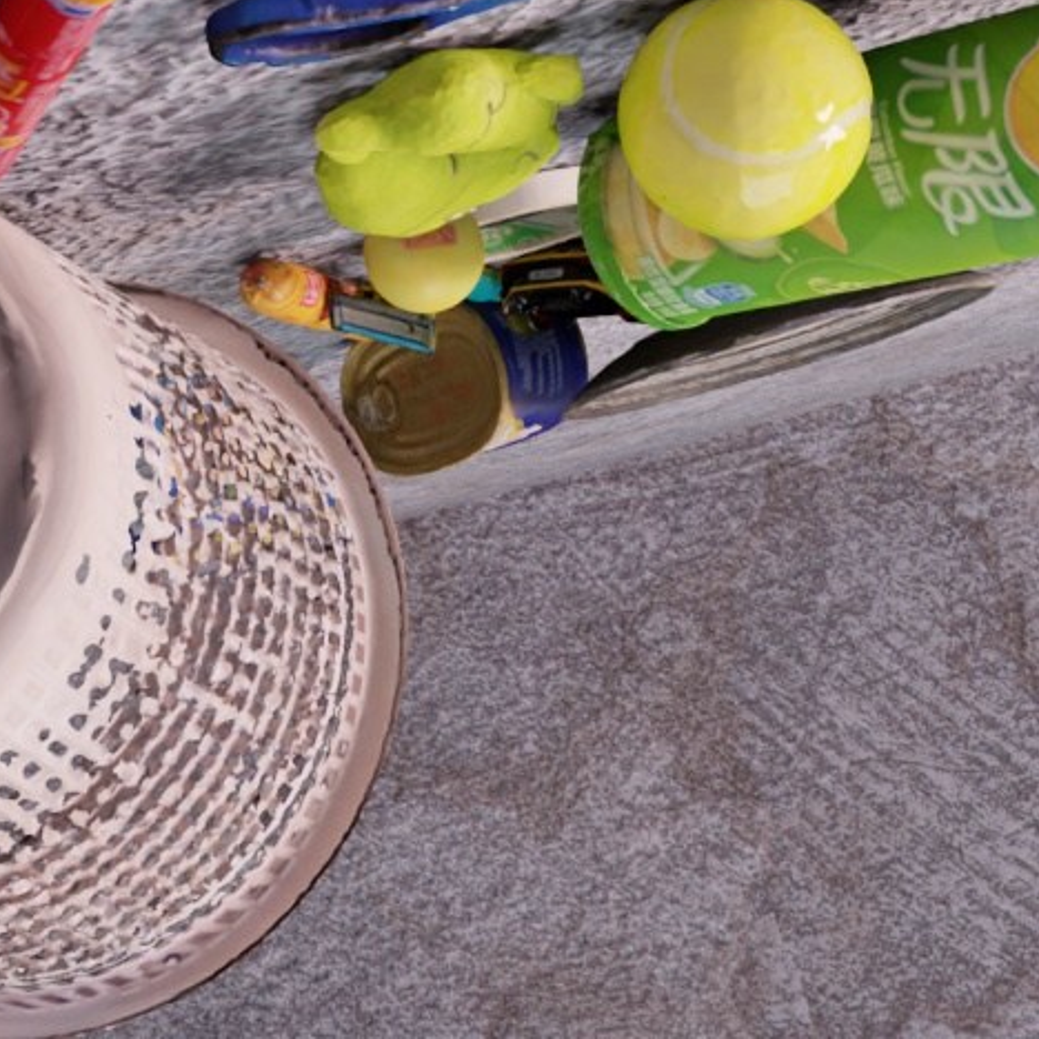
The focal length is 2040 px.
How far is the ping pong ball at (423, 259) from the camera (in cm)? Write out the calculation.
Edges: (370, 282), (485, 255)
Physical size: about 3.9 cm
Size in pixels = sqrt((485 - 370)^2 + (282 - 255)^2) = 118 px
Distance from the camera = focal length * physical size / size in pixels = 2040 * 3.9 / 118 = 67.4 cm
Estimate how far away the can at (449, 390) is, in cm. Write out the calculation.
Edges: (351, 422), (584, 340)
Physical size: about 11.3 cm
Size in pixels = sqrt((584 - 351)^2 + (422 - 340)^2) = 247 px
Distance from the camera = focal length * physical size / size in pixels = 2040 * 11.3 / 247 = 93.3 cm
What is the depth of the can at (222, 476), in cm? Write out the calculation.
Edges: (138, 503), (341, 503)
Physical size: about 9.5 cm
Size in pixels = 341 - 138 = 203 px
Distance from the camera = focal length * physical size / size in pixels = 2040 * 9.5 / 203 = 95.5 cm
